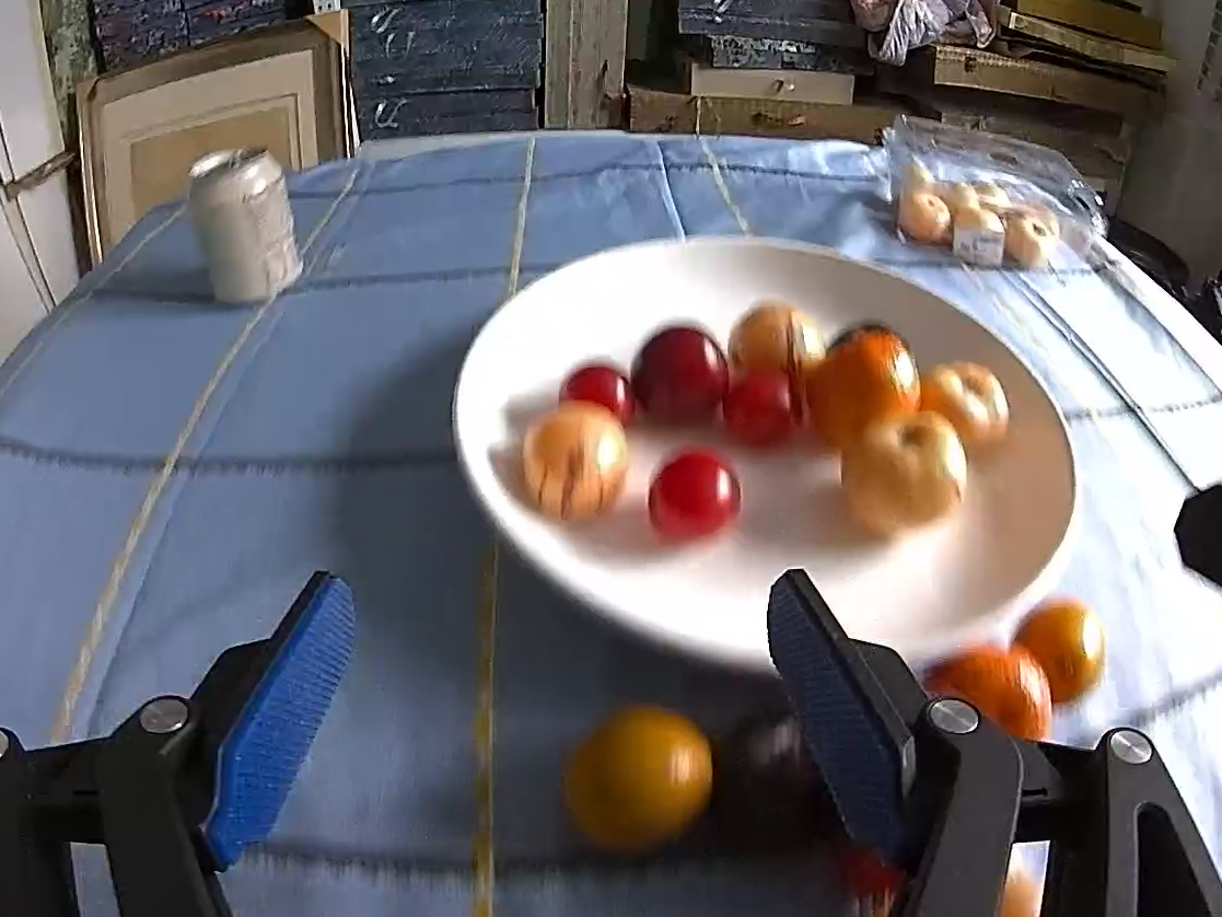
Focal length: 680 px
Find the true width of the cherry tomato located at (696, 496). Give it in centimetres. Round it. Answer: Approximately 3 cm.
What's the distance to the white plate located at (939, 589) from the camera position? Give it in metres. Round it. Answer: It's roughly 0.20 m from the lens.
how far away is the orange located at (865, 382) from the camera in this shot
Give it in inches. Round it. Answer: Maybe 9 in.
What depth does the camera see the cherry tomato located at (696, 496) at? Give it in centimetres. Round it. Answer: It's about 22 cm away.
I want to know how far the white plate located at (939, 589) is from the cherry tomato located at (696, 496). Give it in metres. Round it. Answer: ~0.10 m
